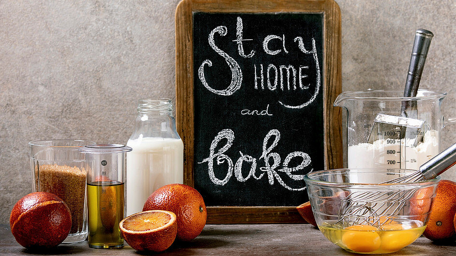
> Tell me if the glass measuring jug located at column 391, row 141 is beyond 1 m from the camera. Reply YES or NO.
NO
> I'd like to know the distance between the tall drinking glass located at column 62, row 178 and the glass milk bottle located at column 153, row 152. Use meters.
0.119
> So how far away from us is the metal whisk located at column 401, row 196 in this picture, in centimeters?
80.4
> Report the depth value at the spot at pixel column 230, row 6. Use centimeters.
97.3
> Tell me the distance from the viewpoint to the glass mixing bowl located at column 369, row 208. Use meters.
0.809
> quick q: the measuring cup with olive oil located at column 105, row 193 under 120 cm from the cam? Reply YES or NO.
YES
